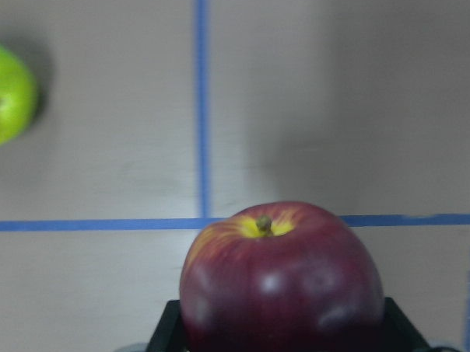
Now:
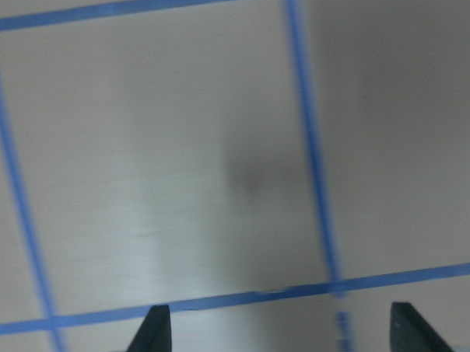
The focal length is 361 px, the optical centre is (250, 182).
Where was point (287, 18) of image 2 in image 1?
out of view
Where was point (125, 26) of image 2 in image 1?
out of view
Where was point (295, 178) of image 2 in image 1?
out of view
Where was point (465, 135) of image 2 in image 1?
out of view
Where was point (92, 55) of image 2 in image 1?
out of view
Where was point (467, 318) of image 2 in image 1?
out of view
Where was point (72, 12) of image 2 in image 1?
out of view
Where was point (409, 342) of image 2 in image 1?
on the gripper
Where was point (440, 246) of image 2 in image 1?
out of view
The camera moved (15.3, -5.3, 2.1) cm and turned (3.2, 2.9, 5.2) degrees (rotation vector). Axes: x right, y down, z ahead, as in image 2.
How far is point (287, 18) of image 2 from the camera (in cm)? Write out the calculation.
In image 1: out of view, so can't triangulate
Depth ≈ 27.5 cm
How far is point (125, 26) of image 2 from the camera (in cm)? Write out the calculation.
In image 1: out of view, so can't triangulate
Depth ≈ 27.3 cm
